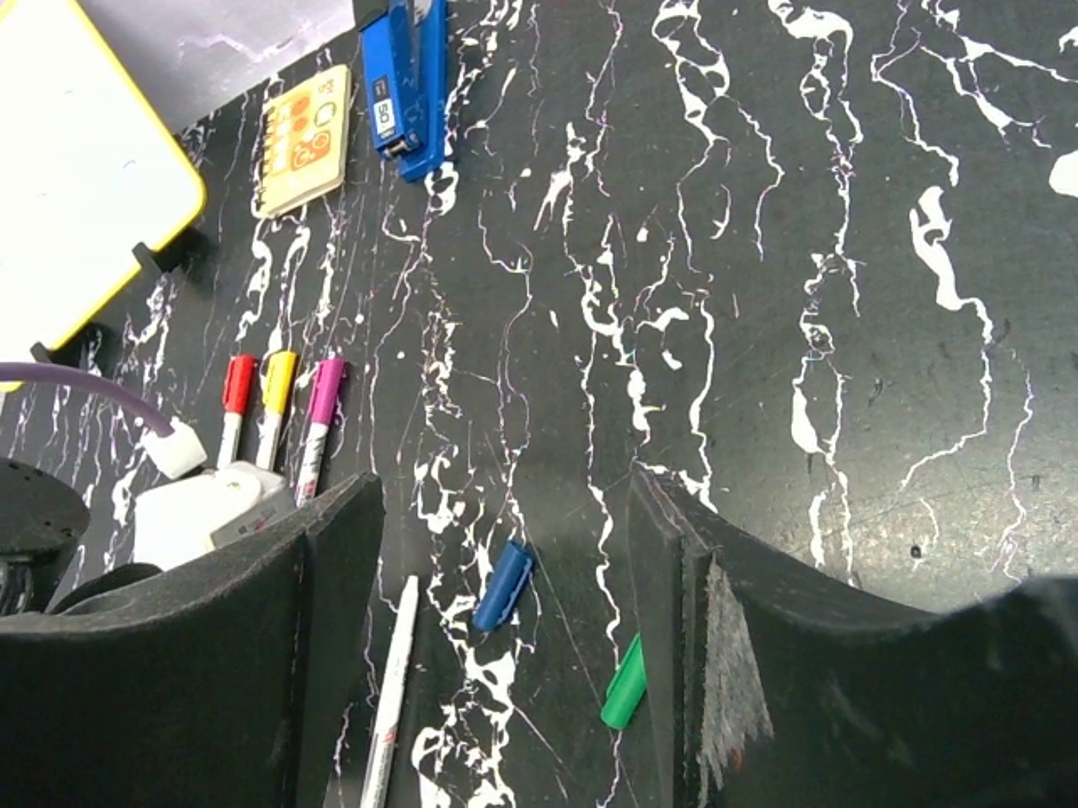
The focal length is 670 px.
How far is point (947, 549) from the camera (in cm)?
22.6
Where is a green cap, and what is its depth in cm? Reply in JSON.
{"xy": [627, 689], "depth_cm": 26.0}
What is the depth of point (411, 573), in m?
0.342
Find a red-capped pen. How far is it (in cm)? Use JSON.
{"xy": [241, 366], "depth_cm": 45.0}
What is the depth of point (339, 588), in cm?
11.3
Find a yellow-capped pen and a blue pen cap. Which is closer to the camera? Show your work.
Yellow-capped pen: at (282, 362), depth ≈ 42.9 cm
Blue pen cap: at (511, 576), depth ≈ 30.1 cm
Compare the depths: 30.1 < 42.9
Closer to the camera: blue pen cap
